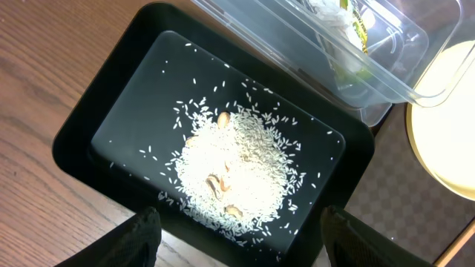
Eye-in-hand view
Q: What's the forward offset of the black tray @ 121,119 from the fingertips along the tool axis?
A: The black tray @ 121,119 is 17.0cm ahead.
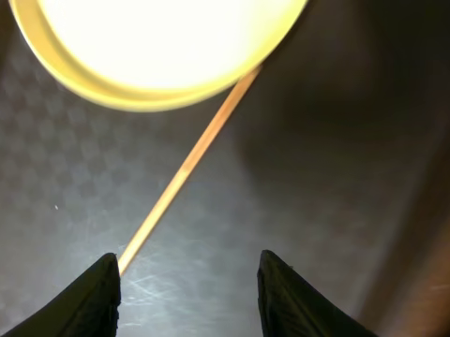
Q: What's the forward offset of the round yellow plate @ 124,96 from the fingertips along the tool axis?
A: The round yellow plate @ 124,96 is 11.2cm ahead.
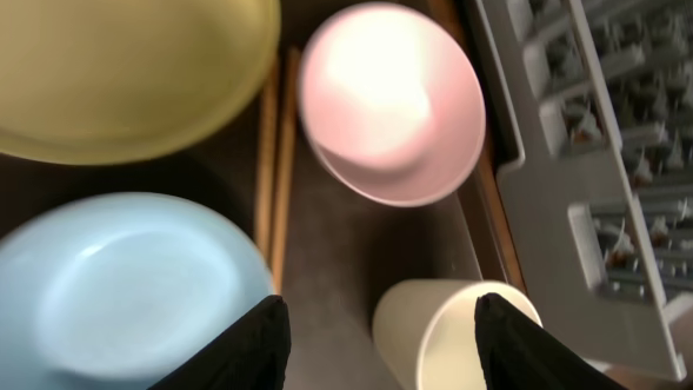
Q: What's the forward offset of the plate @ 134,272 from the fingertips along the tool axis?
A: The plate @ 134,272 is 8.7cm ahead.
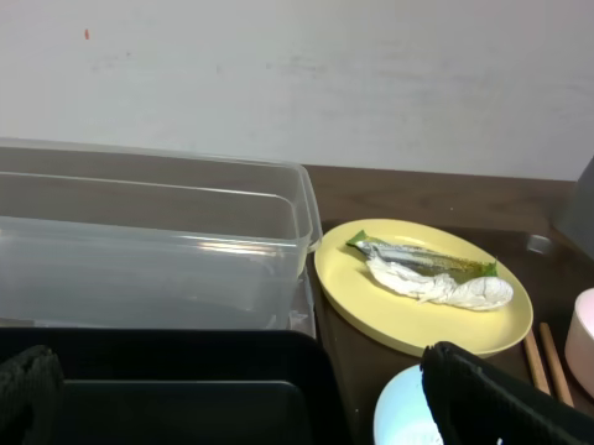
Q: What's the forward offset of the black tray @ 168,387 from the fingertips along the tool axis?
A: The black tray @ 168,387 is 12.3cm ahead.
